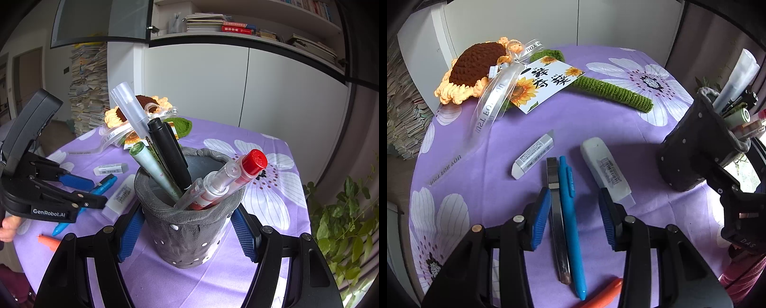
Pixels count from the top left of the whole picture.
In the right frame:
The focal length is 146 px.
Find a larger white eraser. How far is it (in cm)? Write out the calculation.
Position in the image: (606, 171)
Edge pixels: (593, 176), (615, 163)
Size in pixels = √((615 - 593)² + (176 - 163)²) = 26 px
True size ≈ 2.4 cm
Distance = focal length · true size / size in pixels = 146 · 2.4 / 26 = 13.5 cm
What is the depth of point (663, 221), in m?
0.119
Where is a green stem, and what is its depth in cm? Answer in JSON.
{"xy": [614, 91], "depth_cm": 18.5}
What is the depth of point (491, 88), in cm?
13.4
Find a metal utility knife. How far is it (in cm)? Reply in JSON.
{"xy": [555, 208], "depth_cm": 11.8}
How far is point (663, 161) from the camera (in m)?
0.139
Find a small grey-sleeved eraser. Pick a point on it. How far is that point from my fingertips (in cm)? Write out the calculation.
Where the fingertips would meet: at (576, 192), depth ≈ 13.1 cm
Small grey-sleeved eraser: at (532, 156), depth ≈ 13.6 cm
Forward = object depth - fingertip depth = 13.6 - 13.1 = 0.5 cm
Right of the fingertips ≈ -4.3 cm
Down from the fingertips ≈ -3.3 cm
Total distance = √(forward² + right² + down²) = √(0.5² + (-4.3)² + (-3.3)²) = 5.4 cm
